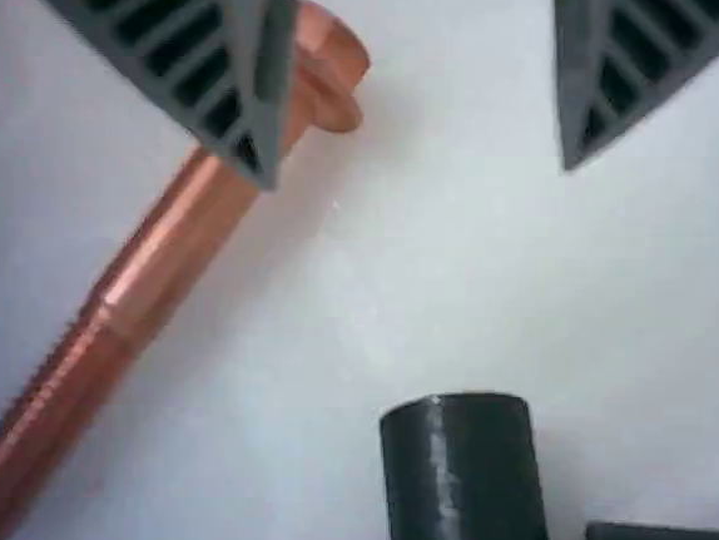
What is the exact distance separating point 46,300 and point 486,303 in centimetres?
13.0

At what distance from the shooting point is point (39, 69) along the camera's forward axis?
0.144 metres

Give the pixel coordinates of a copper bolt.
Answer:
(152, 302)

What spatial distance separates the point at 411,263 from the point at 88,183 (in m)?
0.092

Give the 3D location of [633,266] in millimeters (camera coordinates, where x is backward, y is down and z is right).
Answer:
(-163, -1, 77)

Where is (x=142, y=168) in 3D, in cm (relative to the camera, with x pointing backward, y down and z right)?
(-15.3, -2.7, -5.9)

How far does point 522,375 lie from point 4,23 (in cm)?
17.1

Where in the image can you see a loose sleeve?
(460, 477)

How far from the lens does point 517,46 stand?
140 millimetres

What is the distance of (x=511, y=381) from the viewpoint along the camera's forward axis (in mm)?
179

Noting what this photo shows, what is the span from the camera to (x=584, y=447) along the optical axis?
0.616ft

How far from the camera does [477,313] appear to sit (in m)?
0.169

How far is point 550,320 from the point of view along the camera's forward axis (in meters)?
0.170

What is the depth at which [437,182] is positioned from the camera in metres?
0.154

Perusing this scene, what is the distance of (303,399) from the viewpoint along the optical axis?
0.599ft

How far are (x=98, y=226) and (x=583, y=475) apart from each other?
171 mm
